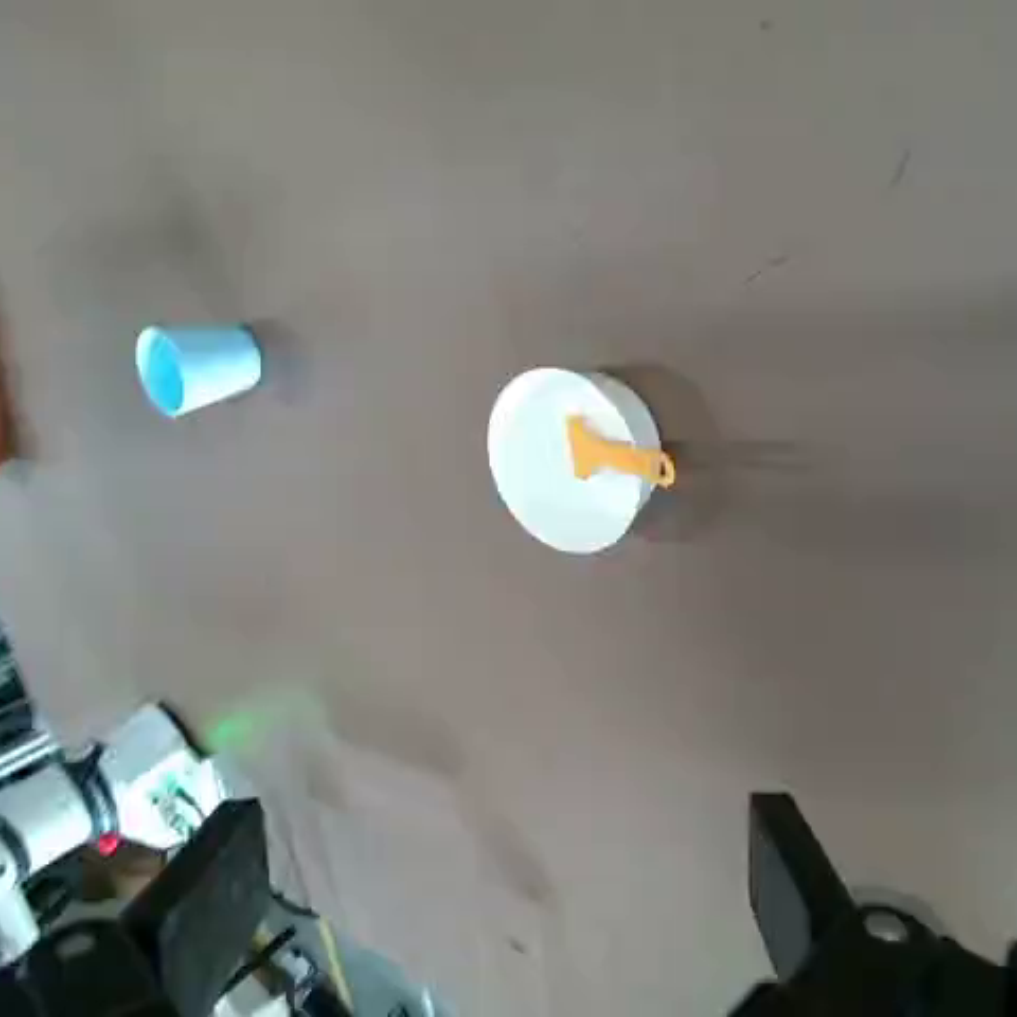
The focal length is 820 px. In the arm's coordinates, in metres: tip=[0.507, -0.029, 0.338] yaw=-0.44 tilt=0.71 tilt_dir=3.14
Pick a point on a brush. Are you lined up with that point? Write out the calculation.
Brush: at (619, 454)
Spot straight below the gripper: (968, 412)
Gap right in the image ≈ -0.176 m
Gap up in the image ≈ -0.046 m
Image right, in the arm's axes = (cos(yaw), sin(yaw)) = (cos(-0.44), sin(-0.44)) = (0.905, -0.426)
Image up, in the arm's axes = (-sin(yaw), cos(yaw)) = (0.426, 0.905)
Move = gap right × image right + gap up × image up = -0.176 × (0.905, -0.426) + (-0.046) × (0.426, 0.905) = (-0.179, 0.033) m
Goal = tip + move = (0.507, -0.029) + (-0.179, 0.033) = (0.328, 0.004) m
Length of the move = √((-0.179)² + 0.033²) = 0.182 m
Lined up (within 0.02 m)? 0.182 ≥ 0.02, so no
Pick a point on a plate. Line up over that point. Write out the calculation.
Plate: at (562, 462)
Spot straight below the gripper: (968, 412)
Gap right in the image ≈ -0.232 m
Gap up in the image ≈ -0.068 m
Image right, in the arm's axes = (cos(yaw), sin(yaw)) = (cos(-0.44), sin(-0.44)) = (0.905, -0.426)
Image up, in the arm's axes = (-sin(yaw), cos(yaw)) = (0.426, 0.905)
Move = gap right × image right + gap up × image up = -0.232 × (0.905, -0.426) + (-0.068) × (0.426, 0.905) = (-0.239, 0.037) m
Goal = tip + move = (0.507, -0.029) + (-0.239, 0.037) = (0.268, 0.008) m
Length of the move = √((-0.239)² + 0.037²) = 0.242 m
Lined up to begin with (within 0.02 m)? 0.242 ≥ 0.02, so no
